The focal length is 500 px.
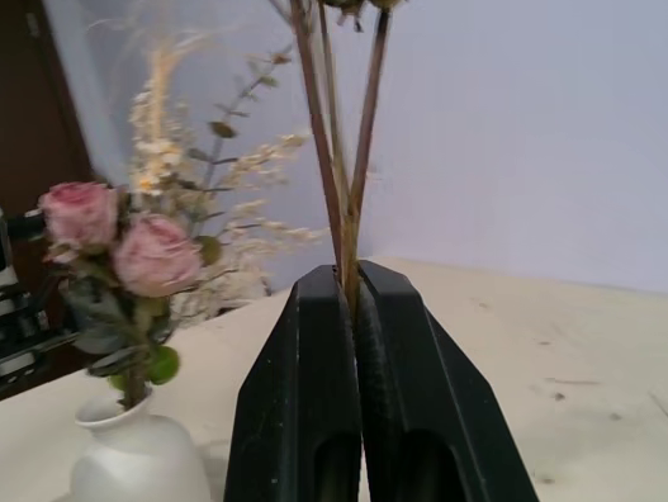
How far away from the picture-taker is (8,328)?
27.8cm

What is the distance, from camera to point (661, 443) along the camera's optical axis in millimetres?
374

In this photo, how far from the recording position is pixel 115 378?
0.912ft

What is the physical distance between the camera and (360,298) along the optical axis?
84 millimetres

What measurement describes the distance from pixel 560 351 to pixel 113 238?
0.459 m

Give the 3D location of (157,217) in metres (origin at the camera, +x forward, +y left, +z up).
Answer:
(0.268, 0.096, 0.018)

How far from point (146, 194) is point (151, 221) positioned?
22 mm

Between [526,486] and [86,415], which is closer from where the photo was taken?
[526,486]

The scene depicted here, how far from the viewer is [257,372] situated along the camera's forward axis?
67mm

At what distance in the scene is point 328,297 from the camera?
0.253 feet

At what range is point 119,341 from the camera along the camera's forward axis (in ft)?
0.872

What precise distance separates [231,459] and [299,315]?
2.3 cm

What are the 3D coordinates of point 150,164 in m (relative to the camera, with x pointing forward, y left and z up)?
(0.283, 0.106, 0.050)

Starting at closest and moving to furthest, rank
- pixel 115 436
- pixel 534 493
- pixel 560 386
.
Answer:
pixel 534 493 → pixel 115 436 → pixel 560 386

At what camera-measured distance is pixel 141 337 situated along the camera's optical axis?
269 mm

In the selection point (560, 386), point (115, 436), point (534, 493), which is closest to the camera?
point (534, 493)

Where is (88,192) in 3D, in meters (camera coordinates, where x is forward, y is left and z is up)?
(0.242, 0.123, 0.030)

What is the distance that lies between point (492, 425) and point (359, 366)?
0.90 inches

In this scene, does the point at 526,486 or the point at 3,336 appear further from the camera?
the point at 3,336

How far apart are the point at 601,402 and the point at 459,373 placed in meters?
0.441

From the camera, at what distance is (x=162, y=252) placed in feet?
0.834

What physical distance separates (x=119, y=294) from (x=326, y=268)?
0.210m
